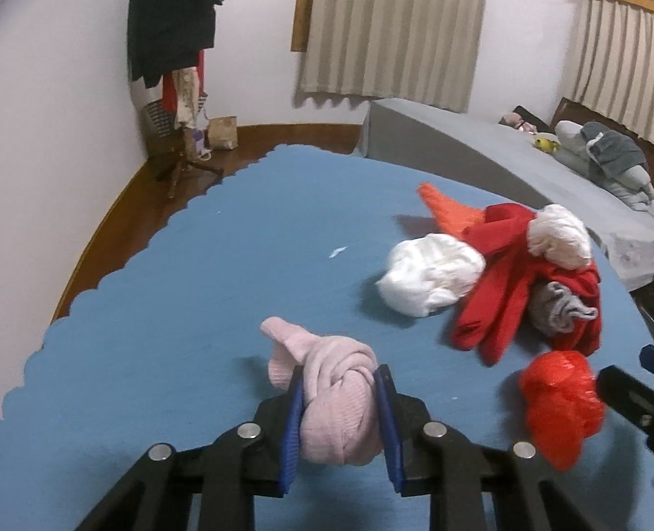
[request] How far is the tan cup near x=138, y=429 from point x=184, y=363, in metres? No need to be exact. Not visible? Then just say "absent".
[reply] absent
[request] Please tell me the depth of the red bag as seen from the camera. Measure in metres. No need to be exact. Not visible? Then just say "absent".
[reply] 0.11
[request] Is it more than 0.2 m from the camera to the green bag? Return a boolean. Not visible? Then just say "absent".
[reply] absent
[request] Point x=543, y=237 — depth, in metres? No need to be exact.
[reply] 0.17
